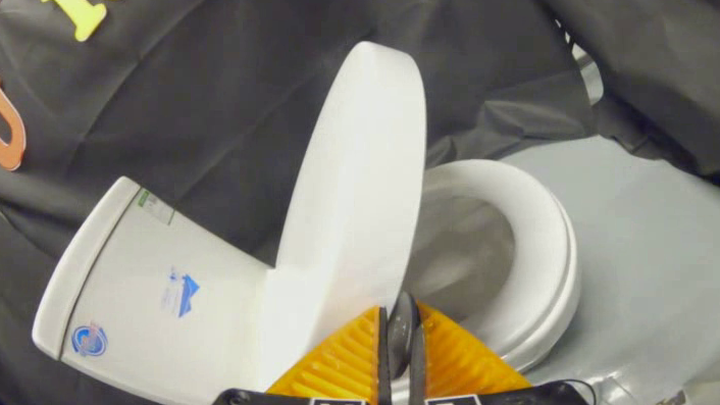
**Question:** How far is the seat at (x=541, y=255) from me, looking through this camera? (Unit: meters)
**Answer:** 0.304m or so.

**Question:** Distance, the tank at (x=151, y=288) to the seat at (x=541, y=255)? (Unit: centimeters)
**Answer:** 49.1cm

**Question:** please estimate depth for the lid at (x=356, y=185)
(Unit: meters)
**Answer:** Approximately 0.135m.

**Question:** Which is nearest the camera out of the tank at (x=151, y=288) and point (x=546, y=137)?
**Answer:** Going with the tank at (x=151, y=288).

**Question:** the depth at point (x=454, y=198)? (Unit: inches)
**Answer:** It's about 17.5in away.

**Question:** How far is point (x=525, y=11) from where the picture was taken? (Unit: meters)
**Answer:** That's 0.671m.

